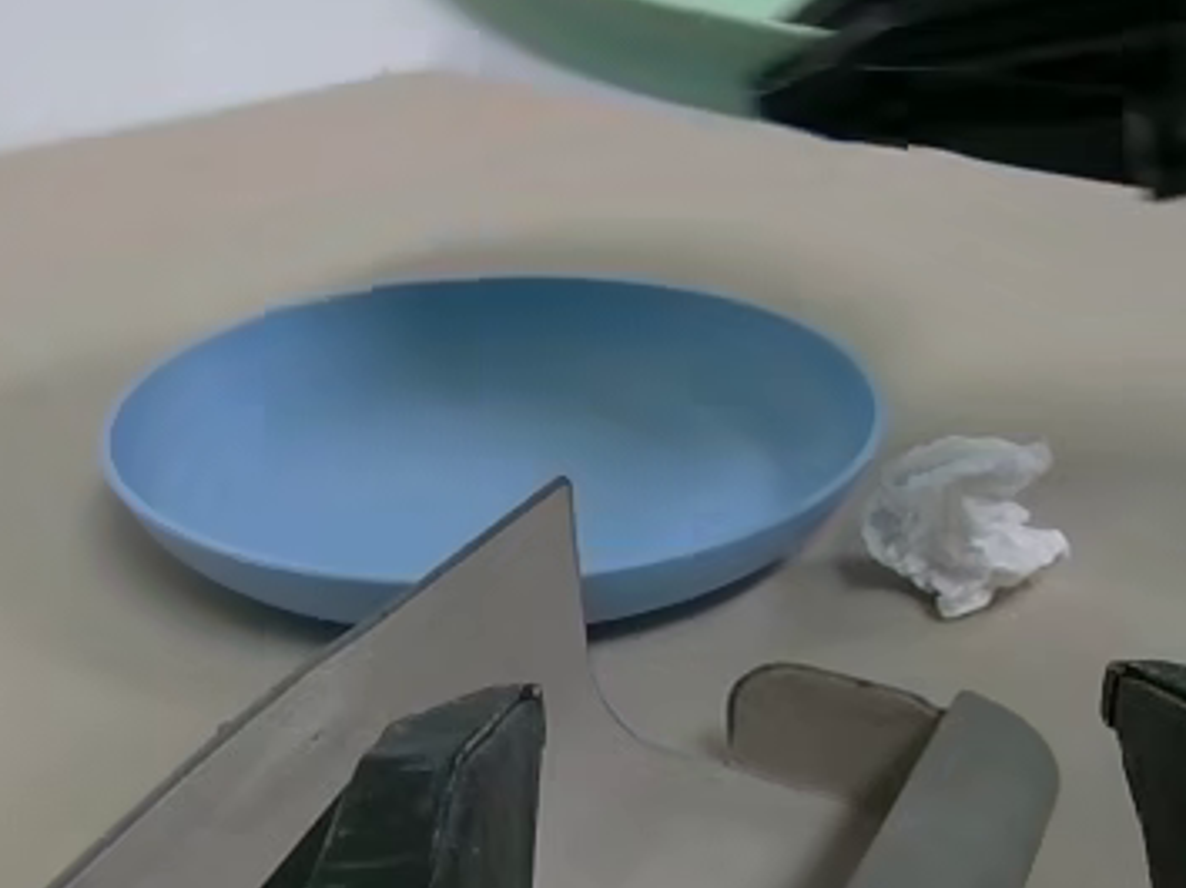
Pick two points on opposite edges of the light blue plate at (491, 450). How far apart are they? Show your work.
Real size: about 17.6 cm
Opposite edges: (105, 450), (872, 450)
Size in the image = 872 - 105 = 767 px
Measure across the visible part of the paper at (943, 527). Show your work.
Real size: about 3.7 cm
Opposite edges: (864, 543), (1025, 512)
Size in the image = sqrt((1025 - 864)^2 + (543 - 512)^2) = 164 px
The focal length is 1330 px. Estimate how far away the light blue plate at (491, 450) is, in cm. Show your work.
Depth = focal length * real size / size in the image = 1330 * 17.6 / 767 = 30.5 cm
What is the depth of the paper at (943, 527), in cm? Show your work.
Depth = focal length * real size / size in the image = 1330 * 3.7 / 164 = 30.0 cm
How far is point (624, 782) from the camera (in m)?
0.23
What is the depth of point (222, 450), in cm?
32.5
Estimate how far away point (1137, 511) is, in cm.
32.7
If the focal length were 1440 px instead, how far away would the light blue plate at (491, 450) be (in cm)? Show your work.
Depth = focal length * real size / size in the image = 1440 * 17.6 / 767 = 33.0 cm
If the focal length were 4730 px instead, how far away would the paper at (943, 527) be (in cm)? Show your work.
Depth = focal length * real size / size in the image = 4730 * 3.7 / 164 = 106.7 cm
